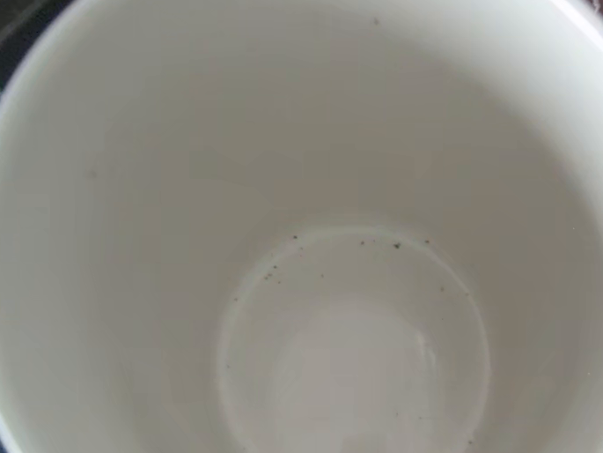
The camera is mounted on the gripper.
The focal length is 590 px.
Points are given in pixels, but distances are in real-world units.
For the log: distance between the spot at pixel (x=15, y=112) and the spot at pixel (x=46, y=343)?
=> approximately 26 mm
Is the gap between the camera and the spot at pixel (x=15, y=112) smaller than 200 mm? Write 1 for yes and 0 for no.
=> 1
Report the depth value at the spot at pixel (x=481, y=18).
=> approximately 89 mm
how far apart the spot at pixel (x=481, y=18) and the spot at pixel (x=547, y=43)
=> approximately 11 mm
What's the spatial distance between the spot at pixel (x=33, y=377) and the spot at pixel (x=150, y=25)?
=> approximately 44 mm
distance camera the spot at pixel (x=547, y=43)
=> approximately 82 mm
Estimate the distance between the camera and the spot at pixel (x=33, y=377).
=> approximately 75 mm
Let me know the depth of the spot at pixel (x=46, y=343).
=> approximately 80 mm
